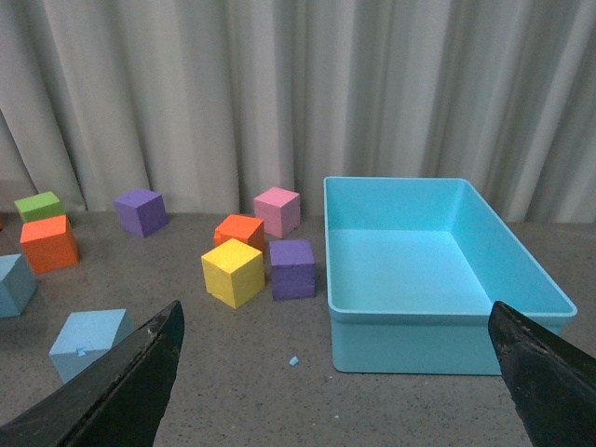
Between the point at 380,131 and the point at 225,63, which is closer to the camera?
the point at 225,63

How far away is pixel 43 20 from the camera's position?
1.941ft

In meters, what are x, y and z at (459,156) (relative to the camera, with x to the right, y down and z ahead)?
(0.310, -0.137, 0.710)

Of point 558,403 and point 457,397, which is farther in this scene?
point 457,397

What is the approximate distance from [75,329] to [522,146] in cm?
76.0

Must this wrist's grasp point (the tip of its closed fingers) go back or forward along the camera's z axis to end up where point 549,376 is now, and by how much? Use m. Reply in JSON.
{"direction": "back", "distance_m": 0.022}

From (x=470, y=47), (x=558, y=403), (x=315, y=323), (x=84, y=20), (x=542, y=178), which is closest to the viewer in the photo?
(x=558, y=403)

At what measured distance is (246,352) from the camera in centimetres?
43.7

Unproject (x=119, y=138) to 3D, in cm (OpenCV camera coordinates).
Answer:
(-32.1, -16.1, 66.1)

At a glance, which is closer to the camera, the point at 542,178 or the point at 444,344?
the point at 444,344

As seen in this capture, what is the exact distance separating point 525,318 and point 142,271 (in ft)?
1.89

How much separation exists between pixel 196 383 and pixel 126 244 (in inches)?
13.30

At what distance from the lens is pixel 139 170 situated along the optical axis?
0.70 metres

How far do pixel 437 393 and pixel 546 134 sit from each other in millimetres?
517

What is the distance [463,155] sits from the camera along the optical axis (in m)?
0.70

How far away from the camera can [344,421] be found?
363mm

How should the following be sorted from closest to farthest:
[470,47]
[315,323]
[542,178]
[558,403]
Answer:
[558,403]
[315,323]
[470,47]
[542,178]

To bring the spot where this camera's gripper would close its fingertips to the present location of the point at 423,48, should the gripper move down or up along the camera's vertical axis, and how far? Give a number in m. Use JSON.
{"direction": "up", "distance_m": 0.310}

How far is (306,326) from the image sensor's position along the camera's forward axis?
1.554ft

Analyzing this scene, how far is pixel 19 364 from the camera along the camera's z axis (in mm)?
425

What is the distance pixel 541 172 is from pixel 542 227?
4.20 inches

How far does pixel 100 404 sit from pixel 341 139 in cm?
64.9

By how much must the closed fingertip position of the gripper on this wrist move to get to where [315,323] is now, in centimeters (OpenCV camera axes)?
(1.4, 10.1, 37.8)

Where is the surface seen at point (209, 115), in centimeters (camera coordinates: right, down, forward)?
(-15.6, -19.7, 64.4)

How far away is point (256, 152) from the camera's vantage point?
704mm

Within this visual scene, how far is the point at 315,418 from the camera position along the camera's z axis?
1.200 feet

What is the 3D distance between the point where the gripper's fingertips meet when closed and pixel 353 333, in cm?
28.5
